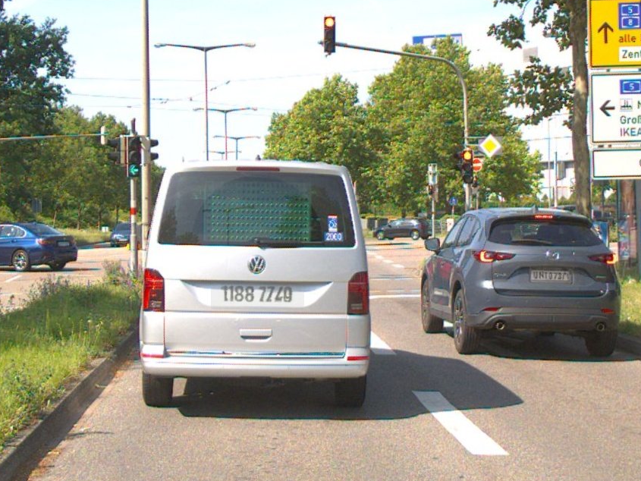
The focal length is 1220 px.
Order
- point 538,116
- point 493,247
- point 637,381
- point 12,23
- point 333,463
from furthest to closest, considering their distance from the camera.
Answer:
point 12,23 → point 538,116 → point 493,247 → point 637,381 → point 333,463

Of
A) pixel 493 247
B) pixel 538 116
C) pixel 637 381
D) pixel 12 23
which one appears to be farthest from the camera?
pixel 12 23

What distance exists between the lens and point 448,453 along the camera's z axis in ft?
27.0

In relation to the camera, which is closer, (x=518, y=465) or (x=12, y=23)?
(x=518, y=465)

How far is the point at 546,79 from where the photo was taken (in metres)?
24.9

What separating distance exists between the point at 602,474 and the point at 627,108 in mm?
13887

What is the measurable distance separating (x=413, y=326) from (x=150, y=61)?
1286cm

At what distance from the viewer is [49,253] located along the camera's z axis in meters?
36.6

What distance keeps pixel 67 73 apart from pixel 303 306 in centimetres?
7238

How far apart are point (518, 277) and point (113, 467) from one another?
23.4ft

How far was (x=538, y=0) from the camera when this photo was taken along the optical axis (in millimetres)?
25124

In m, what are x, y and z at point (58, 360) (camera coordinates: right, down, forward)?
(-2.19, 0.96, 10.18)

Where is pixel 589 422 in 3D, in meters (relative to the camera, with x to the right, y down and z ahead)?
(2.05, 1.32, 9.42)

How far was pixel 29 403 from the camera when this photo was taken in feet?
27.6

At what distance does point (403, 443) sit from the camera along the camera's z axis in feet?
28.0

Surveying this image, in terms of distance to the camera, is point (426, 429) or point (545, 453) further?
point (426, 429)

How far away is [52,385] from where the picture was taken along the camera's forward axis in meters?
9.28

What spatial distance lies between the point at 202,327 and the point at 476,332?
5.65 metres

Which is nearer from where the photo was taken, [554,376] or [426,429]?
[426,429]

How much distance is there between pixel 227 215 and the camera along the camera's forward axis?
9348 mm

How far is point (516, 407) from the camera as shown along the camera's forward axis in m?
10.3

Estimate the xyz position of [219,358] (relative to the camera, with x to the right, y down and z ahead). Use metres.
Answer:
(-0.76, 0.84, 9.18)

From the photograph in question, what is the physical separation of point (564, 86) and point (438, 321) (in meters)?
9.24
